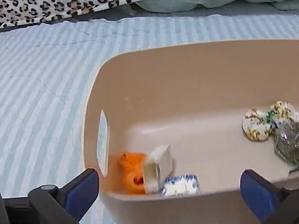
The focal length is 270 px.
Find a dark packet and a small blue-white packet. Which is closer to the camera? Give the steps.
Dark packet: at (297, 142), depth ≈ 30.2 cm
Small blue-white packet: at (182, 186), depth ≈ 27.1 cm
Compare the depths: 27.1 < 30.2
Answer: small blue-white packet
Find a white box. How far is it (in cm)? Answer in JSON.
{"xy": [158, 167], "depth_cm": 26.0}
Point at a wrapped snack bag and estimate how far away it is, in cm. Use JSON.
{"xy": [264, 118], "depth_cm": 34.6}
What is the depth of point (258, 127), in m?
0.335
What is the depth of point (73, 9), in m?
0.636
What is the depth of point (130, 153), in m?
0.311
